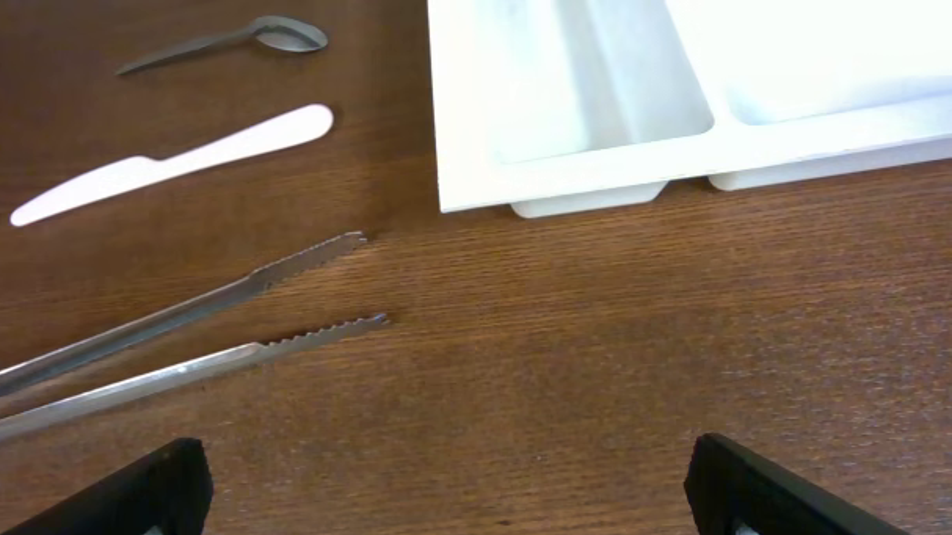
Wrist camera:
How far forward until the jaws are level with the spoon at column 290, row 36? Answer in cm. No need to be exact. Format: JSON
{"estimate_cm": 25}
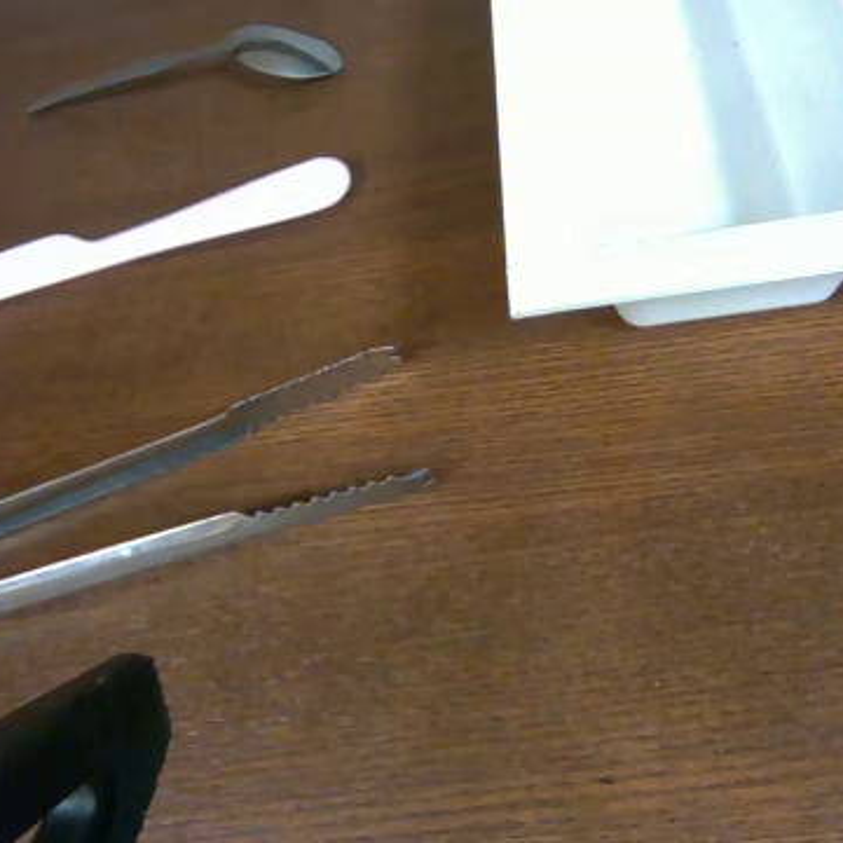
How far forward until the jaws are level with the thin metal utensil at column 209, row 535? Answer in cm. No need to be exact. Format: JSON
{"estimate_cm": 10}
